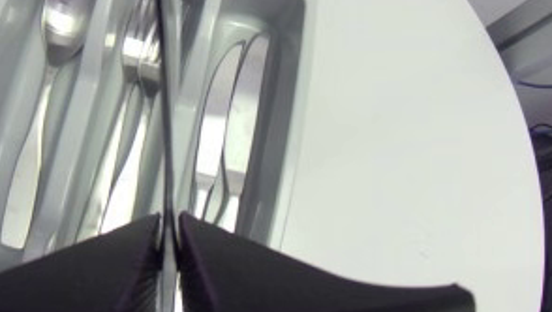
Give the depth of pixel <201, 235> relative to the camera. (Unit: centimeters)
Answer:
Depth: 8.4 centimeters.
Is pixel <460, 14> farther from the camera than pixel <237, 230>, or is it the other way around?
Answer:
Pixel <460, 14>, by depth.
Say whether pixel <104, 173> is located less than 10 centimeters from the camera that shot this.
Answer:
No
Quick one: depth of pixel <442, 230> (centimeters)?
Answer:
Around 34.3 centimeters.
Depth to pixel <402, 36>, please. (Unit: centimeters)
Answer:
Close to 36.5 centimeters.
